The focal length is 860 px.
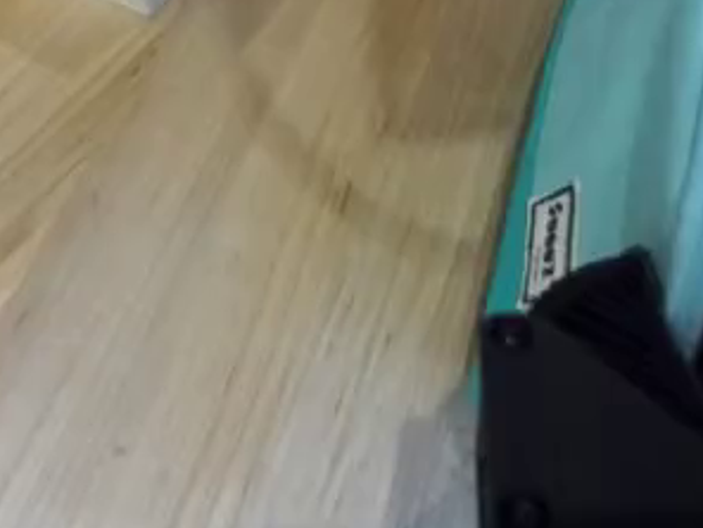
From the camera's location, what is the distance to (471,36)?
1.034ft

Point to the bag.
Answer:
(682, 60)

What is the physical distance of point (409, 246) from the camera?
284 mm

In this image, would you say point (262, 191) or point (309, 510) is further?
point (262, 191)

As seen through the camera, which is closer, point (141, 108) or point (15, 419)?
point (15, 419)

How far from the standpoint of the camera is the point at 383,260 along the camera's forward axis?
282 mm

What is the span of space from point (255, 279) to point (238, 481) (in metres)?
0.06

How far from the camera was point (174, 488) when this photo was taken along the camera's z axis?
0.26 metres

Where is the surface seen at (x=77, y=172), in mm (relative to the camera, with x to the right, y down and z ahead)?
(-89, -30, 296)

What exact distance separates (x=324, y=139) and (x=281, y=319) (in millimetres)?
66

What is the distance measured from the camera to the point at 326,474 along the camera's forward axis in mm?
258

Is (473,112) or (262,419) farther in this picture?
(473,112)

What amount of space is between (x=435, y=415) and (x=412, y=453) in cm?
1.3

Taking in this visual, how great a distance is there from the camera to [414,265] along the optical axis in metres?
0.28

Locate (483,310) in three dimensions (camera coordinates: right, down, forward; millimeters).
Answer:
(42, 15, 275)

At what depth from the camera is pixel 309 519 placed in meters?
0.25

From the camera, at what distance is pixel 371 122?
0.30 m
